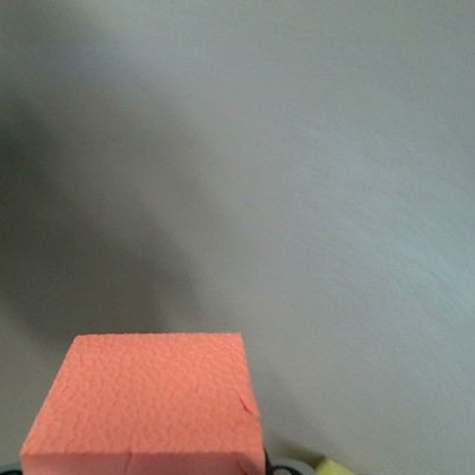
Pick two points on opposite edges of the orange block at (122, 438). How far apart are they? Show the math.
Real size ~ 5.6 cm
Edges: (27, 438), (261, 438)
Size in pixels = 261 - 27 = 234 px
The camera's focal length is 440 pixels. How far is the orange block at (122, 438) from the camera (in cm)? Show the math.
Depth = focal length * real size / size in pixels = 440 * 5.6 / 234 = 10.5 cm
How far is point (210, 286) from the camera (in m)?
0.232
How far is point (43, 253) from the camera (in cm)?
24.0
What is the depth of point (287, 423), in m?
0.245
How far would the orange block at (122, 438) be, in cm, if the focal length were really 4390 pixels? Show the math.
Depth = focal length * real size / size in pixels = 4390 * 5.6 / 234 = 105.1 cm
